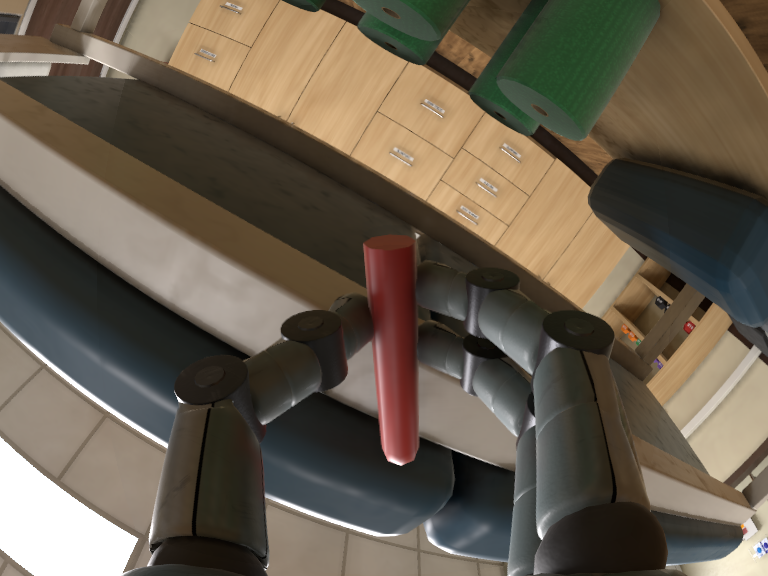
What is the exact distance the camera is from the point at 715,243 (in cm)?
28.3

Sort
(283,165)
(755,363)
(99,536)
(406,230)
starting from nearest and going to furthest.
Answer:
(283,165), (406,230), (99,536), (755,363)

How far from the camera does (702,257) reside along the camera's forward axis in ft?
0.996

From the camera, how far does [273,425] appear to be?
0.569ft

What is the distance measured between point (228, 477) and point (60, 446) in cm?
251.7

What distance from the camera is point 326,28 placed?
1460mm

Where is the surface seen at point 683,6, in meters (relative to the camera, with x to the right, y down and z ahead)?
(0.216, -0.203, 0.141)

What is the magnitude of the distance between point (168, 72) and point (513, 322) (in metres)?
0.793

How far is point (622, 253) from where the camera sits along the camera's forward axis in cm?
189.1

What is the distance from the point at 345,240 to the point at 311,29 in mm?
1625

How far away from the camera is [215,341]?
0.185 m

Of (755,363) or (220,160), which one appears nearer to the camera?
(220,160)

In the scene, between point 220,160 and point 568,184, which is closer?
point 220,160

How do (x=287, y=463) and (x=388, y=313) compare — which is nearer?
(x=388, y=313)

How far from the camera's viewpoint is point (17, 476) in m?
1.079

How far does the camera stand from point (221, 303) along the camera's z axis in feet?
0.566

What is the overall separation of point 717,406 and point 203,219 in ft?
9.216

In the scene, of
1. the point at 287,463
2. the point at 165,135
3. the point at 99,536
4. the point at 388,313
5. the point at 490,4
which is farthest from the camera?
the point at 99,536

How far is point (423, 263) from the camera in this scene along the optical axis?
0.385 feet

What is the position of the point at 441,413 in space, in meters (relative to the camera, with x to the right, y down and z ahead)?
(0.033, 0.071, 0.198)

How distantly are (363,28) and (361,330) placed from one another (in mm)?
320

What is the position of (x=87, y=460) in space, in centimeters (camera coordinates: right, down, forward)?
(-176.4, 102.7, 149.4)

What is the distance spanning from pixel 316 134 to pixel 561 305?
144.3cm
